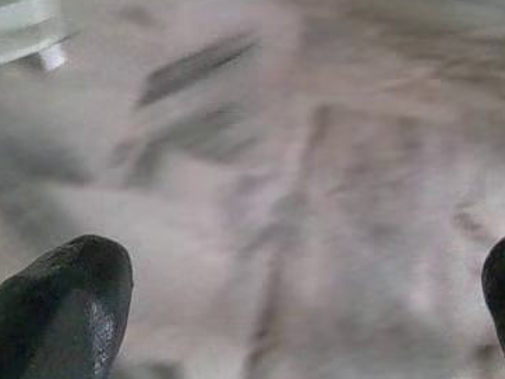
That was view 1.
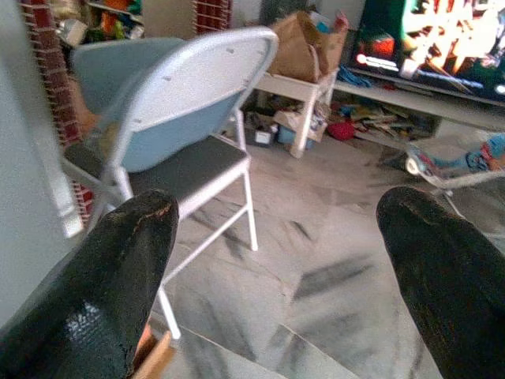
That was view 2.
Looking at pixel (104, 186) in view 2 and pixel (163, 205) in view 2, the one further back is pixel (104, 186) in view 2.
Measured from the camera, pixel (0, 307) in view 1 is 7.1 cm away.
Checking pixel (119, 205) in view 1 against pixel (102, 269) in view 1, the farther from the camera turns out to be pixel (119, 205) in view 1.
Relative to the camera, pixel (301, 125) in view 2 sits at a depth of 166.6 cm.
